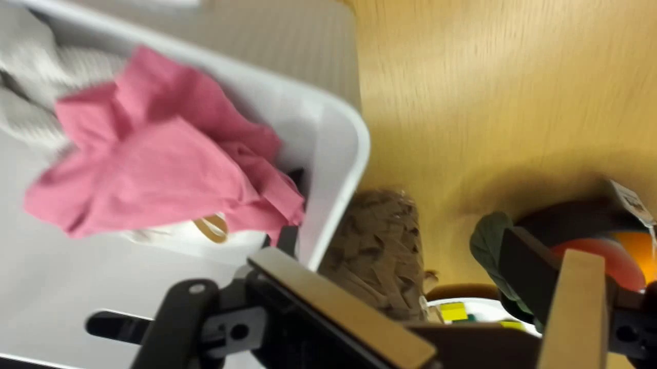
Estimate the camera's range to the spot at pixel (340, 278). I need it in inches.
Roughly 13.6 inches from the viewpoint.

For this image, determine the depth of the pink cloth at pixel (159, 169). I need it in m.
It's about 0.289 metres away.

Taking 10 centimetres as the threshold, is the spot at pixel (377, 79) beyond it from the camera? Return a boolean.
true

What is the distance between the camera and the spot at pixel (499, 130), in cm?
Somewhere near 33.9 centimetres.

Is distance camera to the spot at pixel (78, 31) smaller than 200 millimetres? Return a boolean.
false

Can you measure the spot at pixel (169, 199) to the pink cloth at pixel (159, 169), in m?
I get 0.033 metres.

